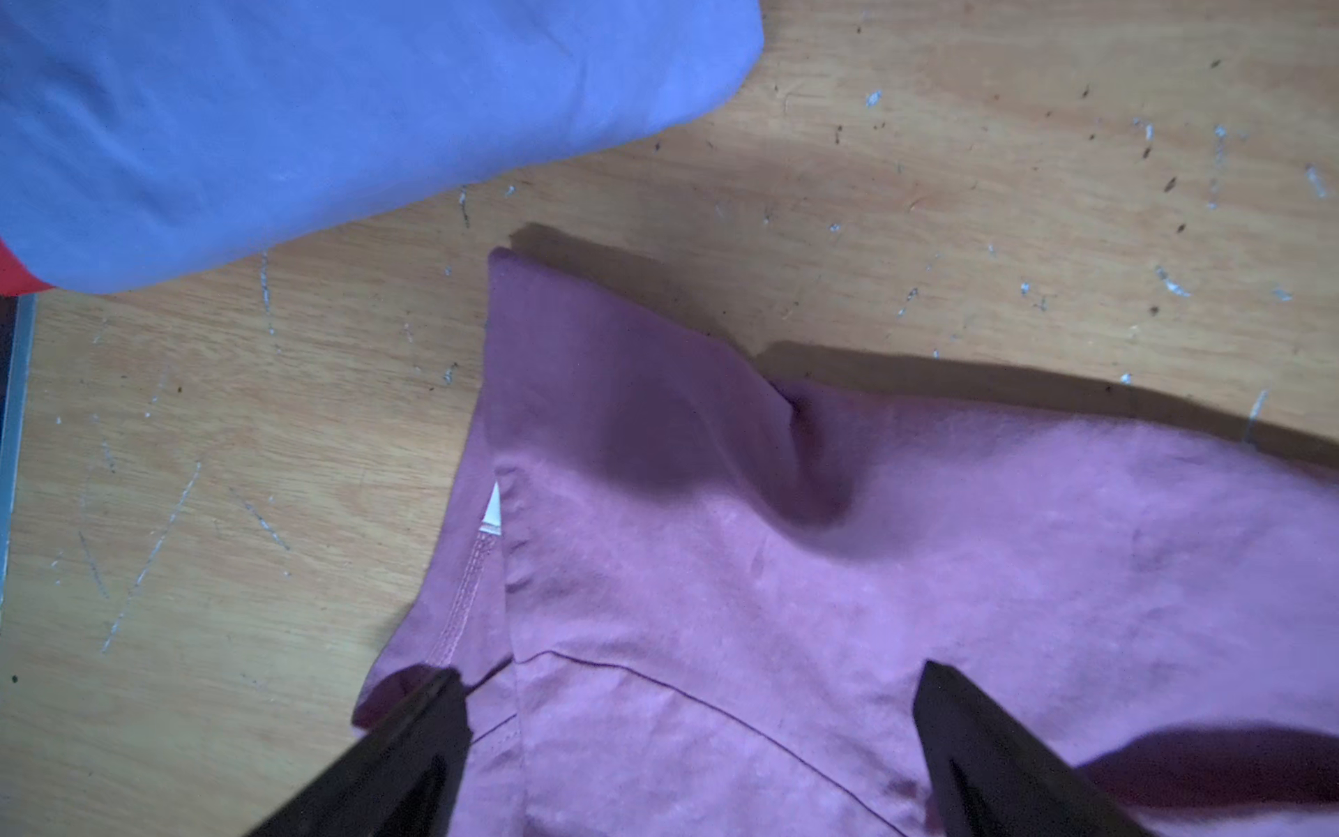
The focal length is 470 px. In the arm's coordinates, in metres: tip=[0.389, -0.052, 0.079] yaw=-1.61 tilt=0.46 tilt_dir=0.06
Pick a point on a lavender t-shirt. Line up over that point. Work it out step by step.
Lavender t-shirt: at (586, 377)
Where the gripper would land: (690, 576)
Error right in the image: about -0.036 m
Error up in the image: about 0.064 m
Image right, in the arm's axes = (cos(yaw), sin(yaw)) = (cos(-1.61), sin(-1.61)) = (-0.039, -0.999)
Image up, in the arm's axes = (-sin(yaw), cos(yaw)) = (0.999, -0.039)
Move = error right * image right + error up * image up = -0.036 * (-0.039, -0.999) + 0.064 * (0.999, -0.039) = (0.065, 0.033) m
Target = tip + move = (0.389, -0.052) + (0.065, 0.033) = (0.454, -0.019) m
Length of the move = sqrt(0.065^2 + 0.033^2) = 0.073 m
Already lined up (within 0.02 m)? 0.073 >= 0.02, so no
